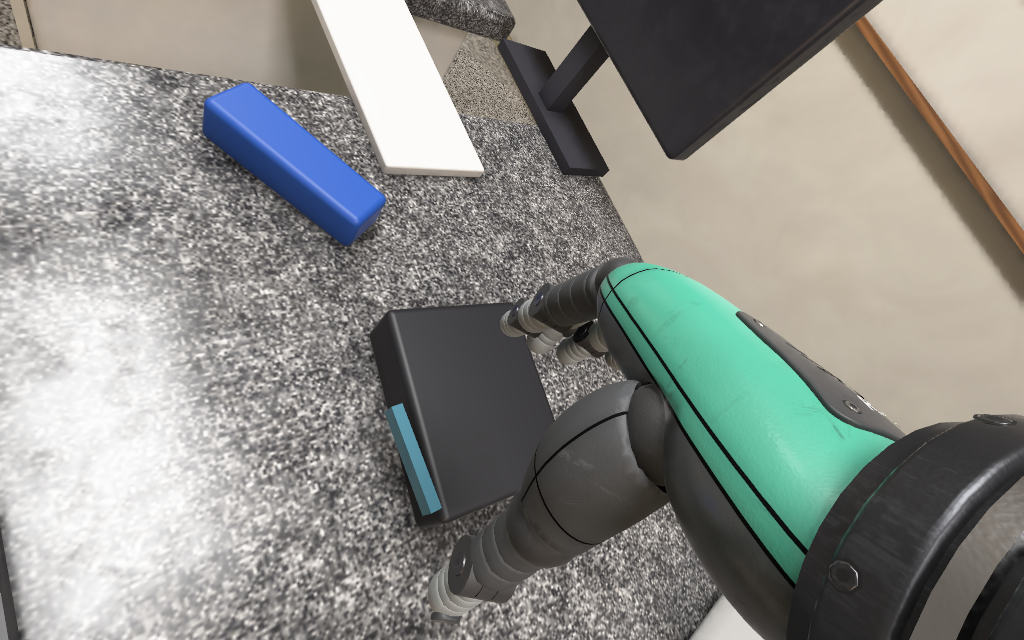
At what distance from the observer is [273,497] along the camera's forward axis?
1.194 ft

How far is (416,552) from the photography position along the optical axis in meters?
0.407

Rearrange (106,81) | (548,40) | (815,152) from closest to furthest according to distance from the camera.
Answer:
(106,81) < (815,152) < (548,40)

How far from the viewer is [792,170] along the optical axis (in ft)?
6.290

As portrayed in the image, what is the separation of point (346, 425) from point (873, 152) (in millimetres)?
2136

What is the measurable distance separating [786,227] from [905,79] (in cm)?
61.7

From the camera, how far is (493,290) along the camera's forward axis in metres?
0.597

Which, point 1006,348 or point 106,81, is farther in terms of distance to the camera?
point 1006,348

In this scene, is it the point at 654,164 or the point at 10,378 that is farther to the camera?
the point at 654,164

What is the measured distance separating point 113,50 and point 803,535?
3.511 ft

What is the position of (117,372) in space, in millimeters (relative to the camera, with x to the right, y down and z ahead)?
(-299, 40, 342)

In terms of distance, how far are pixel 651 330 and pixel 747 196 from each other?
229.2 cm

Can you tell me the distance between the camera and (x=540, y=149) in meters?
0.806

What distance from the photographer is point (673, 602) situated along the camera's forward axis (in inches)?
21.54

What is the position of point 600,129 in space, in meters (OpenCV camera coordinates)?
(0.503, -1.082, 2.560)

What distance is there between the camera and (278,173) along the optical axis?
1.481 feet

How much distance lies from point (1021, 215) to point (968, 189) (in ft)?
0.589

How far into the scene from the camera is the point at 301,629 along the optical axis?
33.9 centimetres

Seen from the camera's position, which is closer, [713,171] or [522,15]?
[713,171]

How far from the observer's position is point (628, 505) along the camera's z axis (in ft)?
0.318

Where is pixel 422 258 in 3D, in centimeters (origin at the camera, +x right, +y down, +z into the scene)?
(-11.0, -7.5, 55.2)

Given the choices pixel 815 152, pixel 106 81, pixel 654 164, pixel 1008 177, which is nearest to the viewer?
pixel 106 81

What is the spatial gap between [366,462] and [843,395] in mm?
403
